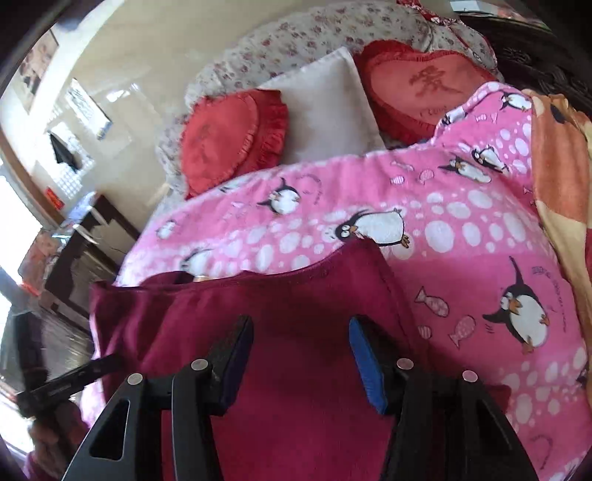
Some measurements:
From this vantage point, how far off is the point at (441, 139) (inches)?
approximately 9.7 in

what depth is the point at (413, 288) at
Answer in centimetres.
approximately 12.0 cm

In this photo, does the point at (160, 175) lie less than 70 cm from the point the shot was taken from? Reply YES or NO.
NO

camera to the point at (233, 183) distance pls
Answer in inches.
approximately 12.0 in

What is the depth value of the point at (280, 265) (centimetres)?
approximately 16.8 cm

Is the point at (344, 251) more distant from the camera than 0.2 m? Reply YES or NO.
NO

